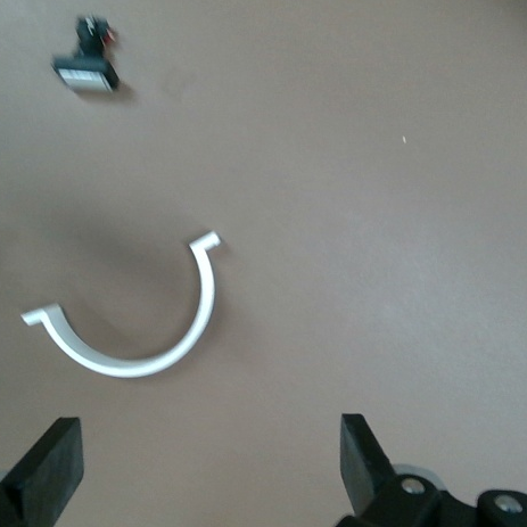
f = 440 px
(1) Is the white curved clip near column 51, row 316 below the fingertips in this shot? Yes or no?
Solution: no
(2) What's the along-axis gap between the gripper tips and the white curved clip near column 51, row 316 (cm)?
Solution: 24.3
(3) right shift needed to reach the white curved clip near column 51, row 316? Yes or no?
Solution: no
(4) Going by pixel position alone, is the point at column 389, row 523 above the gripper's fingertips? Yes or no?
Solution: no
